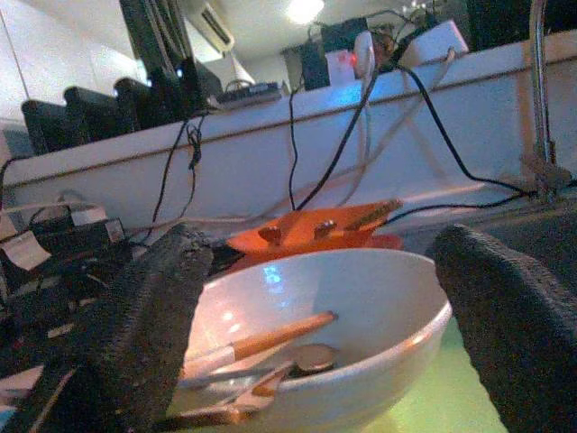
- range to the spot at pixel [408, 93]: 54 centimeters
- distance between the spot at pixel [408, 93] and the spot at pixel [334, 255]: 37 centimeters
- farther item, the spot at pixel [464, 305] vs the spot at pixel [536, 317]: the spot at pixel [464, 305]
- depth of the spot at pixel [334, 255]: 26 centimeters
